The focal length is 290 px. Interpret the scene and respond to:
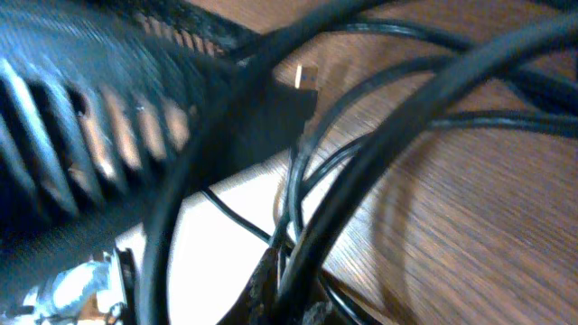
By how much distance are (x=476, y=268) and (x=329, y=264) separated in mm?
72

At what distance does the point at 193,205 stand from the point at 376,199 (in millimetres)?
210

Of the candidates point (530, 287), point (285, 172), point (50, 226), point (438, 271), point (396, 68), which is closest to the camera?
point (50, 226)

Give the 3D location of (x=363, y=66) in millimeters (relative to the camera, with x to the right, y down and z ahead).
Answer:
(40, -50, 152)

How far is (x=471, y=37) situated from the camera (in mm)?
114

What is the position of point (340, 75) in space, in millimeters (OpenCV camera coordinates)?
(30, -48, 164)

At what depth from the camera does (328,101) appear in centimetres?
16.9

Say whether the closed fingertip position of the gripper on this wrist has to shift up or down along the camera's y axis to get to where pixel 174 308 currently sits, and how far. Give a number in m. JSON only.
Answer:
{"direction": "down", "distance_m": 0.125}

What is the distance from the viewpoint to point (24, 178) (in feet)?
0.202

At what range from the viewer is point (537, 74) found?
0.318 ft

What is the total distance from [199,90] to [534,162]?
0.355 ft

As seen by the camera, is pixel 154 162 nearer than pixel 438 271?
Yes

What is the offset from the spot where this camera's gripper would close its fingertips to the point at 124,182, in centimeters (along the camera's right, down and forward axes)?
(-3.6, -3.0, -2.9)

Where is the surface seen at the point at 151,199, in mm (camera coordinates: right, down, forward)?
(-31, 9, 67)

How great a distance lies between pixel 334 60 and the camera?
16.7cm

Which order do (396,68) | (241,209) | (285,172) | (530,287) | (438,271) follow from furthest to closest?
(241,209) > (285,172) > (396,68) > (438,271) > (530,287)

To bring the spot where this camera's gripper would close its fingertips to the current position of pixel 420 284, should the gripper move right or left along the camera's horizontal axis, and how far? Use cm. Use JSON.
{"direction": "right", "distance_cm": 5.6}

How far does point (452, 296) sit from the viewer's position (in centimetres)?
11.2

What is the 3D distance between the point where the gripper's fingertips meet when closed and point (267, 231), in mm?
108

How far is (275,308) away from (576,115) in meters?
0.107

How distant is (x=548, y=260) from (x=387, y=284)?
0.060 metres

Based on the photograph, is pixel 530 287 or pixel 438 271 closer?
pixel 530 287

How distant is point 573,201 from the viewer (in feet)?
0.293

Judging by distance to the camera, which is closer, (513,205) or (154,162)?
(154,162)

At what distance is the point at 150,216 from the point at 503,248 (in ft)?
0.373

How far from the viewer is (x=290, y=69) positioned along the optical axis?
0.196 meters

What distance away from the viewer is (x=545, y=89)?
96 mm
